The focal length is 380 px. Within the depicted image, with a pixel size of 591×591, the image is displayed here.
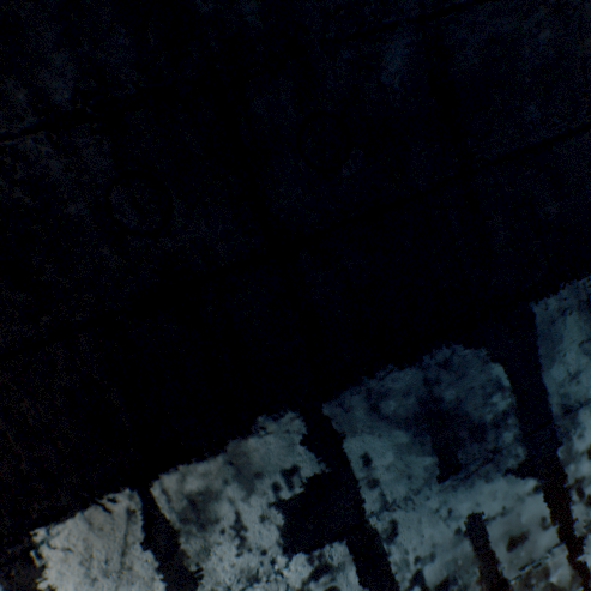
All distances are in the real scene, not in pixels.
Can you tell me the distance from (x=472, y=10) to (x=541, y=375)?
854 mm

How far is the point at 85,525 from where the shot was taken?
780 millimetres

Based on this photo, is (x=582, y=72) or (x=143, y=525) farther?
(x=582, y=72)

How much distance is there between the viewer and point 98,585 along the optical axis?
2.57 feet

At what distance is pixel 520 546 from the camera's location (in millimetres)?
930

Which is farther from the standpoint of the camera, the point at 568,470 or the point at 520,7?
the point at 568,470

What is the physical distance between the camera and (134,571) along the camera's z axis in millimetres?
793

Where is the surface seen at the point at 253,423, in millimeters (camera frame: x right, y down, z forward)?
(-89, 281, 832)

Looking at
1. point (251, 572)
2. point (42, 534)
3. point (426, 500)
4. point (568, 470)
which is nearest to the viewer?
point (42, 534)

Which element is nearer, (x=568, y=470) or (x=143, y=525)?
(x=143, y=525)

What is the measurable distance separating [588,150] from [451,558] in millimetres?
1084

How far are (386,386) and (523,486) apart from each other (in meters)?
0.47

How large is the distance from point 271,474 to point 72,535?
0.41 metres

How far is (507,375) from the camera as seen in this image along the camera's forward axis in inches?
36.5

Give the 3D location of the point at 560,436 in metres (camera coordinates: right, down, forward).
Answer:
(0.70, 0.37, 0.95)

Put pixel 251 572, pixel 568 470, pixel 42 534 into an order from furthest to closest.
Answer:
pixel 568 470 > pixel 251 572 > pixel 42 534

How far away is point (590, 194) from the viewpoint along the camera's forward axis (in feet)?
3.15

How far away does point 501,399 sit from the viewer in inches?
36.4

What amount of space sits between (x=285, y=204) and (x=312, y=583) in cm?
85

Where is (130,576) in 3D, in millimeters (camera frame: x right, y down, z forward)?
(-341, 583, 791)

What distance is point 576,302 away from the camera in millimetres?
957

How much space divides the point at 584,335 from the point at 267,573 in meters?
0.98

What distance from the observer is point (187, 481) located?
810 millimetres
